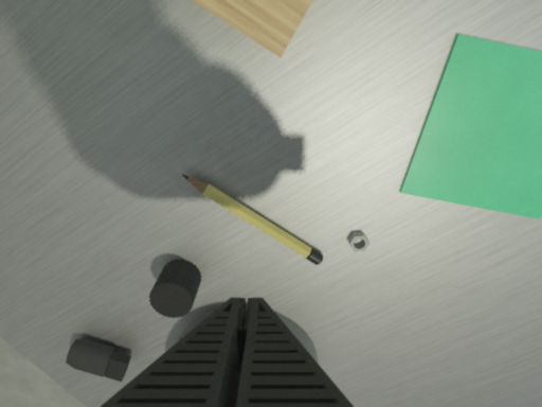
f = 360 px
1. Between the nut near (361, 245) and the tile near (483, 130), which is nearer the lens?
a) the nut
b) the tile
b
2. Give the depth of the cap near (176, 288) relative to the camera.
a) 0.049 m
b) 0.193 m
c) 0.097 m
b
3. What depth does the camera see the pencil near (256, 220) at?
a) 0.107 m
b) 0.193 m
b
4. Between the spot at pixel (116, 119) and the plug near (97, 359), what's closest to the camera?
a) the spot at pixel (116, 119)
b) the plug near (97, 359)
a
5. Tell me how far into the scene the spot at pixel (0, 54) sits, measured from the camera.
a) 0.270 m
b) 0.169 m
b
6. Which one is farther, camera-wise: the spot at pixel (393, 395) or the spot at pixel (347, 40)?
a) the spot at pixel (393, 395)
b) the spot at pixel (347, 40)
a
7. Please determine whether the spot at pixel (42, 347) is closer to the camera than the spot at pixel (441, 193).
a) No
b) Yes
a
